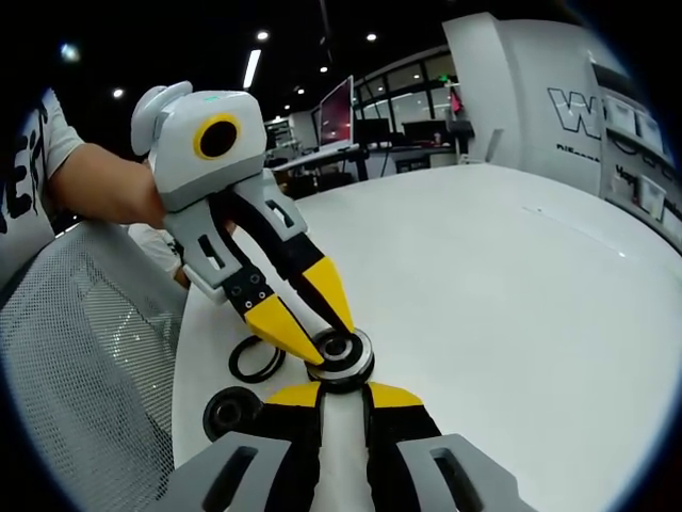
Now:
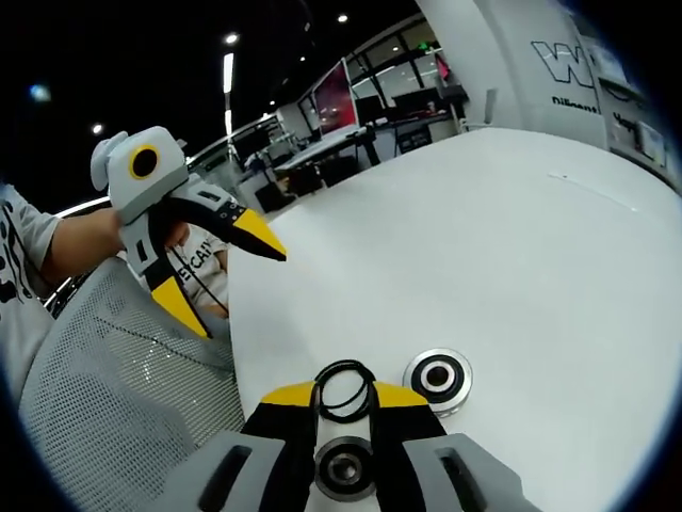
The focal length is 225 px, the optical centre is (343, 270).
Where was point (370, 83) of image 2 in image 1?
[385, 106]
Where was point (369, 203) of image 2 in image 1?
[341, 211]
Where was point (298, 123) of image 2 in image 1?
[308, 132]
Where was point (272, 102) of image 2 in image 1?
[286, 107]
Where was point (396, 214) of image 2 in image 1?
[360, 223]
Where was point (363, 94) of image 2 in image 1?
[372, 115]
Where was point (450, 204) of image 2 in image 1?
[412, 220]
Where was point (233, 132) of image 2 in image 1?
hidden
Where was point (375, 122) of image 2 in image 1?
[379, 144]
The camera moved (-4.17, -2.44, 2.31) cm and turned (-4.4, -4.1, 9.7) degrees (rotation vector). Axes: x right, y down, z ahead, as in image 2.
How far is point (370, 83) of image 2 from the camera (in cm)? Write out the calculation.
Same point in image 1: (385, 106)
Lens distortion: too large to triangulate
Depth ≈ 274.3 cm
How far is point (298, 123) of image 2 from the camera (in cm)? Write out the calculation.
Same point in image 1: (308, 132)
Lens distortion: too large to triangulate
Depth ≈ 358.9 cm
